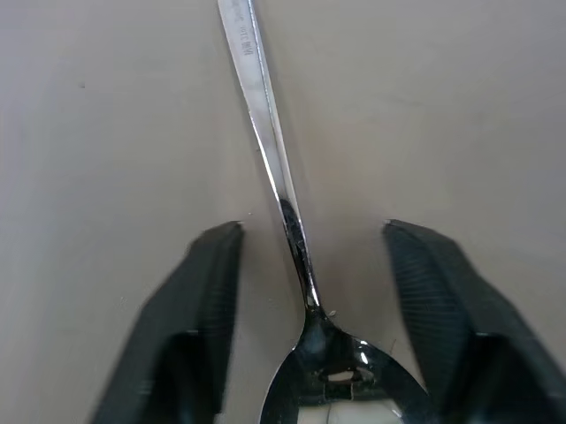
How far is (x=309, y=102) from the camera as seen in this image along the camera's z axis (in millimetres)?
120

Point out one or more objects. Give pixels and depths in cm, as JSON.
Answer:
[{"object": "spoon", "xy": [270, 167], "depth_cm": 11.3}]

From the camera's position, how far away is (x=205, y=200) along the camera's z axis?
11.1 cm

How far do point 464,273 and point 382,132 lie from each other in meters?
0.061

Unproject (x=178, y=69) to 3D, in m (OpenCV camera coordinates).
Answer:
(-0.038, -0.052, 0.126)

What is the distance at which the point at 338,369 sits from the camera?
0.305ft

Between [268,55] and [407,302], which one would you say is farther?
[268,55]

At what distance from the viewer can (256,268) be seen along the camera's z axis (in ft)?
0.341

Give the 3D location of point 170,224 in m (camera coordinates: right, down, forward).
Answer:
(-0.035, 0.004, 0.109)

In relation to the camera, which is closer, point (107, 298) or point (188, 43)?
point (107, 298)

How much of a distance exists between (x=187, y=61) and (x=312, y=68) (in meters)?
0.046

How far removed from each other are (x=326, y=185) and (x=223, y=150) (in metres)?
0.036

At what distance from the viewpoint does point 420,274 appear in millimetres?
80

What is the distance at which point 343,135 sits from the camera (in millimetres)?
116

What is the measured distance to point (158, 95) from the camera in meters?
0.123

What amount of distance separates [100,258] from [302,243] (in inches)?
2.47

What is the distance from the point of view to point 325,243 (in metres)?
0.104

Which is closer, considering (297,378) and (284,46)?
(297,378)
